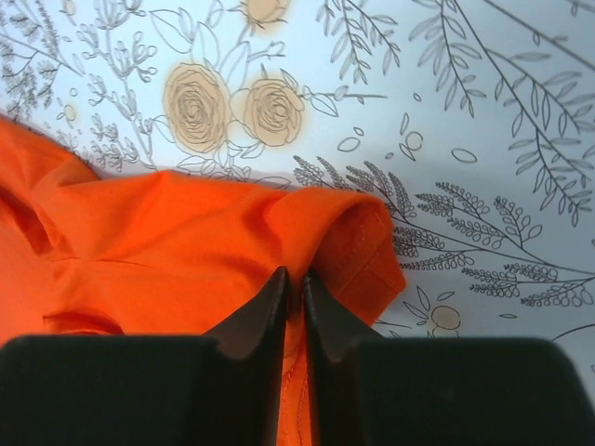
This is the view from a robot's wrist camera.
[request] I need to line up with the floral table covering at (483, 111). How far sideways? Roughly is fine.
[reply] 6 centimeters to the right
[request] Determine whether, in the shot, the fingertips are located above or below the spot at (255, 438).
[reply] Above
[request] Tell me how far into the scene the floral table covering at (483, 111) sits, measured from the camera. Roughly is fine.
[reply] About 11 centimeters
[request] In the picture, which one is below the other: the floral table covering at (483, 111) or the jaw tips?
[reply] The jaw tips
